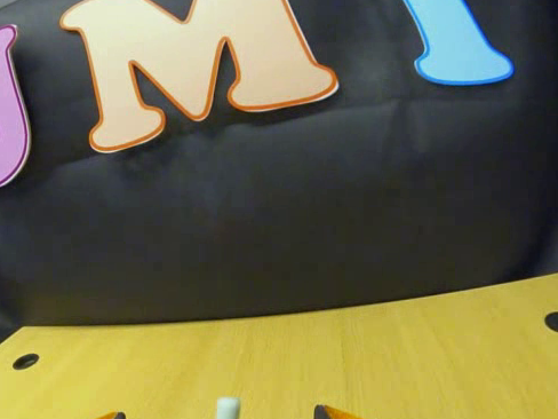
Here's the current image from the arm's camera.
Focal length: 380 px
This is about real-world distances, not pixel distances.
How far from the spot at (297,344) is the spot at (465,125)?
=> 435 millimeters
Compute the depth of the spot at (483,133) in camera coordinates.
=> 484 millimeters
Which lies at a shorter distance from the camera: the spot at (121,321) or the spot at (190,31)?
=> the spot at (190,31)
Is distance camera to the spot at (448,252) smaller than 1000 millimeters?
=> yep
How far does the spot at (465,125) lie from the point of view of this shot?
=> 485 millimeters
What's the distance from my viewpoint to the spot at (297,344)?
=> 467 millimeters
